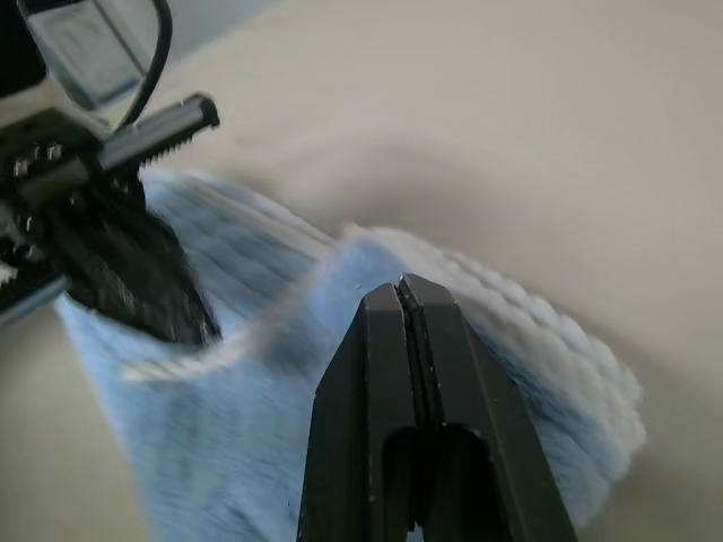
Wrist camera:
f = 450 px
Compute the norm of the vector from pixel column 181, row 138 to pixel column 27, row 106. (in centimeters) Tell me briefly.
4.7cm
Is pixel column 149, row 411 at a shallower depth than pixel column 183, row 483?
No.
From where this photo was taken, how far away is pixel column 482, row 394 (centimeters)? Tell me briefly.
The camera is 6.2cm from pixel column 482, row 394.
